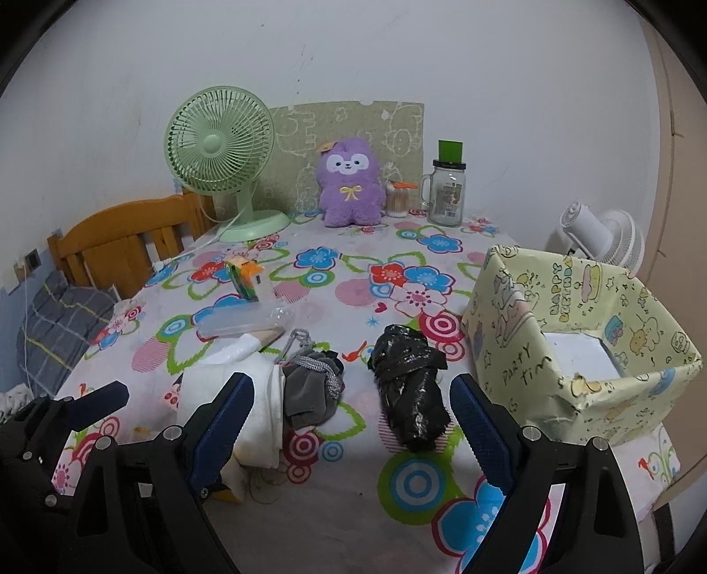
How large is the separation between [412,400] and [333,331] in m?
0.128

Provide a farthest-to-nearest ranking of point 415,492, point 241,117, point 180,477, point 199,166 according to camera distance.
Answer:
1. point 199,166
2. point 241,117
3. point 415,492
4. point 180,477

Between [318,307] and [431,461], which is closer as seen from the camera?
[431,461]

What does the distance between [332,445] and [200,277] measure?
1.162 feet

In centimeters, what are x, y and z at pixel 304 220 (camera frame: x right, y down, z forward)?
(-11.0, -19.4, 61.3)

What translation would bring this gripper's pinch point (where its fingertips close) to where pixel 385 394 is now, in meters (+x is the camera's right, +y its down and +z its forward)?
(0.023, 0.030, 0.059)

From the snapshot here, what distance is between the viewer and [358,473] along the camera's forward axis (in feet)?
0.514

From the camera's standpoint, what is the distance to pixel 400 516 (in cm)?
12.8

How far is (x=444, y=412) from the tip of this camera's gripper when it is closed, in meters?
0.086

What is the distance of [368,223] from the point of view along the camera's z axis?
54.8cm

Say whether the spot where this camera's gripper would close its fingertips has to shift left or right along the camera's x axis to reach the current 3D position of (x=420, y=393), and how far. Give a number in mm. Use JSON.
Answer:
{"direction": "right", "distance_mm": 46}

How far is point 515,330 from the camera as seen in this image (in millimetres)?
140

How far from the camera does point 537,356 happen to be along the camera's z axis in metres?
0.112

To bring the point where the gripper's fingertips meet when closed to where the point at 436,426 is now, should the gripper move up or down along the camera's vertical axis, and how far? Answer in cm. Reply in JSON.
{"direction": "down", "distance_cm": 4.7}

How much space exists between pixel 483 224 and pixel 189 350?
24.79 inches

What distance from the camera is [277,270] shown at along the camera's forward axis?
0.404 meters

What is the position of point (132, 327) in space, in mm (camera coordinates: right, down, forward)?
(-308, 35, 292)

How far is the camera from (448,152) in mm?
470

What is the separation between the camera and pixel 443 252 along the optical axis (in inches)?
17.07

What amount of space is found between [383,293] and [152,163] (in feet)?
2.516

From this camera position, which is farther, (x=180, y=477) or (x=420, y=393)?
(x=420, y=393)

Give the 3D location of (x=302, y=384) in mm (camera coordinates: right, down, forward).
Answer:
(-34, 57, 182)

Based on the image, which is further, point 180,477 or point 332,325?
point 332,325

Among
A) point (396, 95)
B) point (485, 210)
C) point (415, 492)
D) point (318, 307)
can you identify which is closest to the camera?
point (415, 492)

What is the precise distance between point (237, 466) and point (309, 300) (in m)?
0.216

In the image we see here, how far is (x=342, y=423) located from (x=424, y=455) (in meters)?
0.066

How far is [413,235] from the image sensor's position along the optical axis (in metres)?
0.503
